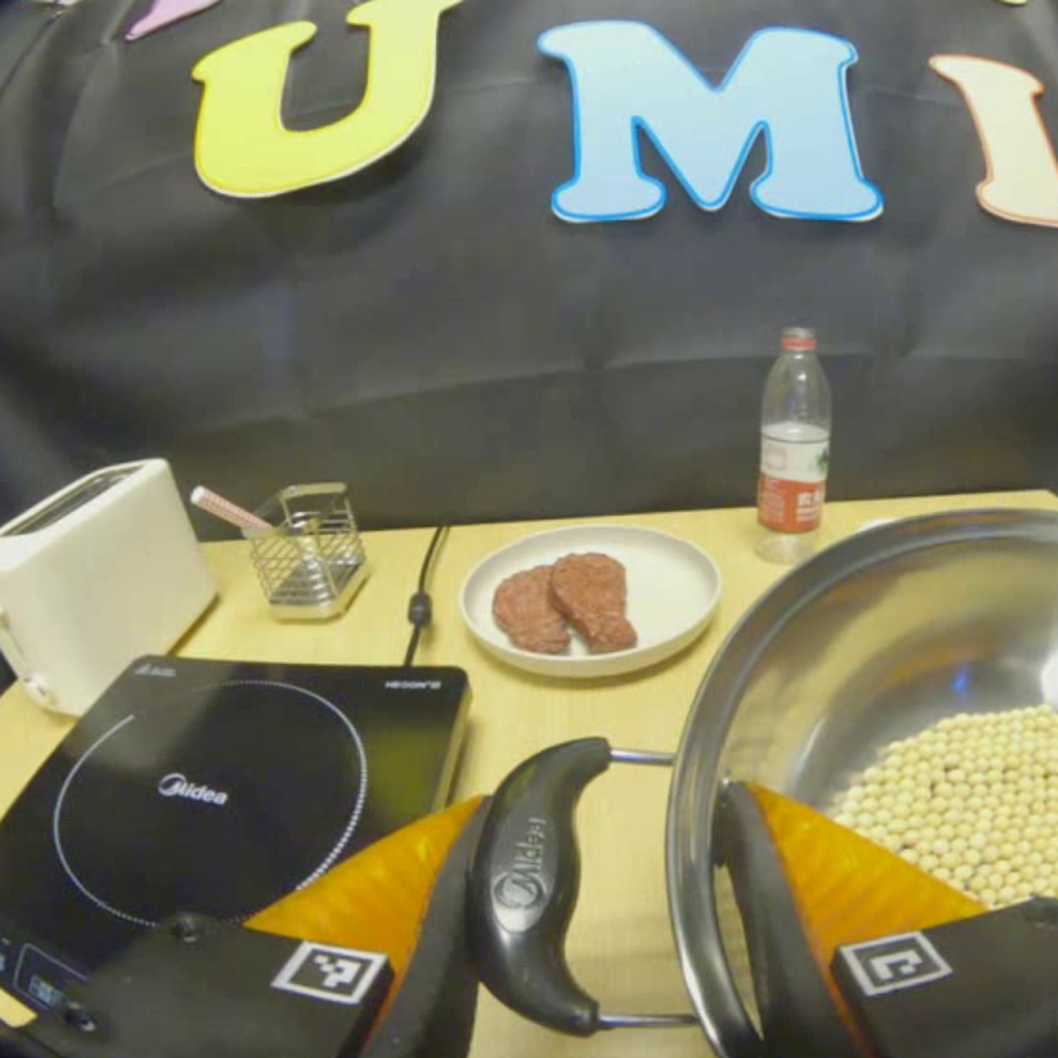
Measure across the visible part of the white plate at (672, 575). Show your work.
Physical span ≈ 20.8 cm
Edges: (459, 601), (717, 601)
Span in the image = 717 - 459 = 258 px
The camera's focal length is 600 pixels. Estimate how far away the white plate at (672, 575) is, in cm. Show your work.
Depth = focal length * physical span / span in the image = 600 * 20.8 / 258 = 48.4 cm
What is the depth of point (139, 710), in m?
0.294
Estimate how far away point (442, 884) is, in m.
0.095
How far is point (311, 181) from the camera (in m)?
0.471
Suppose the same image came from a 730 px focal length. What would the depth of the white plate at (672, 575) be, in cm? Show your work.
Depth = focal length * physical span / span in the image = 730 * 20.8 / 258 = 58.9 cm
